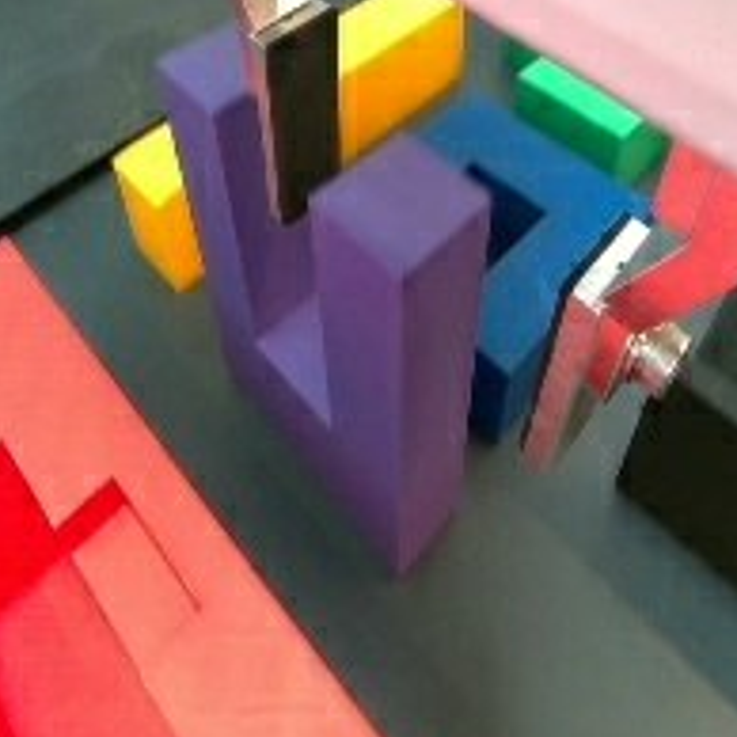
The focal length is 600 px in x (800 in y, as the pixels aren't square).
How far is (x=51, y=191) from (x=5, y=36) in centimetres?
5.6

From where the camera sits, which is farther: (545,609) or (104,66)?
(104,66)

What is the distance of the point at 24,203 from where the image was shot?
0.299 metres

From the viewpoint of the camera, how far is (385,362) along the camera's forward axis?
0.468ft

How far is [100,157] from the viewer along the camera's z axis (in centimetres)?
31.9

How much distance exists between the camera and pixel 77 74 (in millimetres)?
313

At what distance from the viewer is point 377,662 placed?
18.3cm

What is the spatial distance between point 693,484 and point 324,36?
0.150m

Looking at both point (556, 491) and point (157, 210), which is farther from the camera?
point (157, 210)

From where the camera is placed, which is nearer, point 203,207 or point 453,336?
point 453,336

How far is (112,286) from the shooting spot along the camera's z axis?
0.277 m

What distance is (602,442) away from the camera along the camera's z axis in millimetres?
223

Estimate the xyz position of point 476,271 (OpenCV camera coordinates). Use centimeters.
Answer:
(2.7, -1.8, 14.7)

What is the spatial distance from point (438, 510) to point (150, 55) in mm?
257

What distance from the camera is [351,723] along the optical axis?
4.80 inches

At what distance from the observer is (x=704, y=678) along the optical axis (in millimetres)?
176

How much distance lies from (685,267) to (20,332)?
18.2 centimetres

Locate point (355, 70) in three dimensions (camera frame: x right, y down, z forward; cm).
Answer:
(-0.6, -11.0, 30.1)

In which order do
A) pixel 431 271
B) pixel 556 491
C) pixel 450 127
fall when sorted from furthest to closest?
pixel 450 127
pixel 556 491
pixel 431 271

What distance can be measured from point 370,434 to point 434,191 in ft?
0.178

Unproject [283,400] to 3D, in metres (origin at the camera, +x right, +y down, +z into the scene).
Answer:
(-0.030, 0.009, 0.210)

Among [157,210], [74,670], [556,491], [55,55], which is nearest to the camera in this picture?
[74,670]

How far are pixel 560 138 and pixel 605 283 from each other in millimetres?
216
